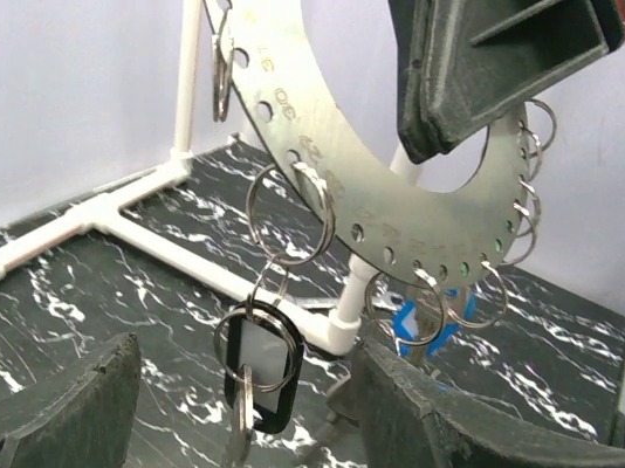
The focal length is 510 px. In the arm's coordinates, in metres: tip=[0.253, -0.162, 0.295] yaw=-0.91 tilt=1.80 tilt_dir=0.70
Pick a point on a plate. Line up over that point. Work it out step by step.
Plate: at (375, 176)
Going straight down, the gripper lands at: (243, 345)
Gap right in the image ≈ 0.022 m
Gap up in the image ≈ 0.003 m
Image right, in the arm's axes = (cos(yaw), sin(yaw)) = (cos(-0.91), sin(-0.91)) = (0.614, -0.790)
Image up, in the arm's axes = (-sin(yaw), cos(yaw)) = (0.790, 0.614)
Move = gap right × image right + gap up × image up = 0.022 × (0.614, -0.790) + 0.003 × (0.790, 0.614) = (0.016, -0.016) m
New position = tip + move = (0.253, -0.162) + (0.016, -0.016) = (0.269, -0.178) m
Distance to move = √(0.016² + (-0.016)²) = 0.023 m
Lined up before moving (within 0.02 m)? 0.023 ≥ 0.02, so no
